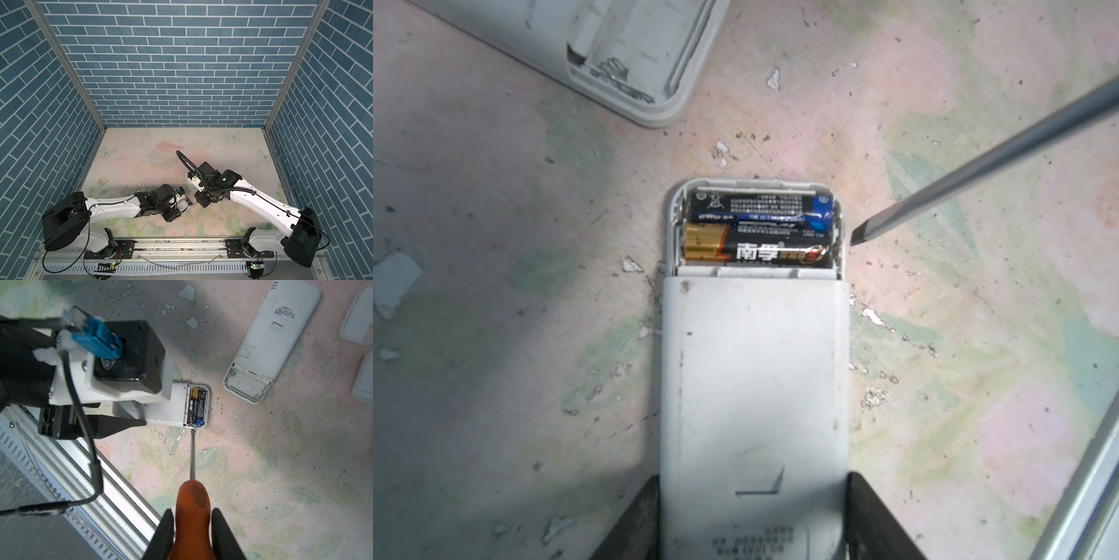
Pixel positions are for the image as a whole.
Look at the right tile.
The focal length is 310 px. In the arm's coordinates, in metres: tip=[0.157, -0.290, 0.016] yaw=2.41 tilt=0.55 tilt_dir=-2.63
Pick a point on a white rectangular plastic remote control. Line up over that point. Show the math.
White rectangular plastic remote control: pixel (753, 378)
Going straight down, the gripper lands at: (750, 488)
Gap right in the picture ≈ -0.001 m
Gap up in the picture ≈ 0.031 m
Picture right, in the arm's axes = (cos(yaw), sin(yaw)) = (cos(2.41), sin(2.41)) = (-0.744, 0.668)
Picture up, in the arm's axes = (-sin(yaw), cos(yaw)) = (-0.668, -0.744)
Move = gap right * picture right + gap up * picture up = -0.001 * (-0.744, 0.668) + 0.031 * (-0.668, -0.744) = (-0.020, -0.024) m
Goal = tip + move = (0.157, -0.290) + (-0.020, -0.024) = (0.137, -0.314) m
Distance to move = sqrt((-0.020)^2 + (-0.024)^2) = 0.031 m
Lined up to begin with (within 0.02 m)? 0.031 >= 0.02, so no
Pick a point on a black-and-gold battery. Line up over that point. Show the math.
Black-and-gold battery: pixel (753, 247)
Going straight down, the gripper lands at: (750, 488)
Gap right in the picture ≈ 0.000 m
Gap up in the picture ≈ 0.066 m
Picture right, in the arm's axes = (cos(yaw), sin(yaw)) = (cos(2.41), sin(2.41)) = (-0.744, 0.668)
Picture up, in the arm's axes = (-sin(yaw), cos(yaw)) = (-0.668, -0.744)
Move = gap right * picture right + gap up * picture up = 0.000 * (-0.744, 0.668) + 0.066 * (-0.668, -0.744) = (-0.044, -0.049) m
Goal = tip + move = (0.157, -0.290) + (-0.044, -0.049) = (0.113, -0.339) m
Distance to move = sqrt((-0.044)^2 + (-0.049)^2) = 0.066 m
Lined up to begin with (within 0.02 m)? 0.066 >= 0.02, so no
